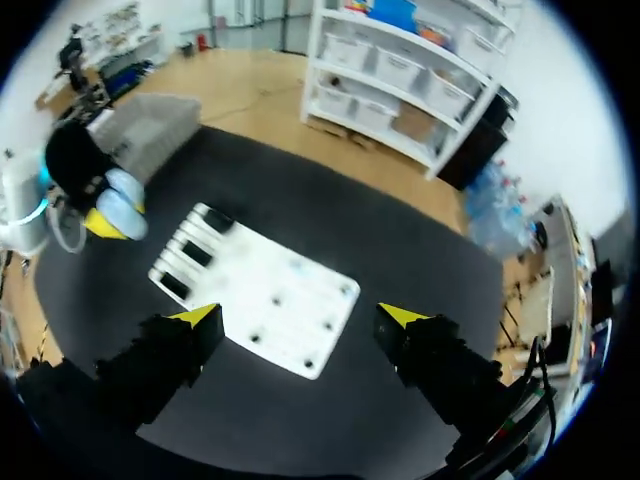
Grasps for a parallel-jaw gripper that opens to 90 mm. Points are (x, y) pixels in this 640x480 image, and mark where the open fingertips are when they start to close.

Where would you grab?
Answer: [[211, 237], [228, 213]]

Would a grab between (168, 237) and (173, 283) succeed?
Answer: No

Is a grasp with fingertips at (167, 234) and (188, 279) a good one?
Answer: No

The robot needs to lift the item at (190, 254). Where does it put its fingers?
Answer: [[192, 268], [205, 244]]

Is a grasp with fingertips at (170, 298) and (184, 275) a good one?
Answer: Yes

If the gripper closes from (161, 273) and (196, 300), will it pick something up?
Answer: Yes

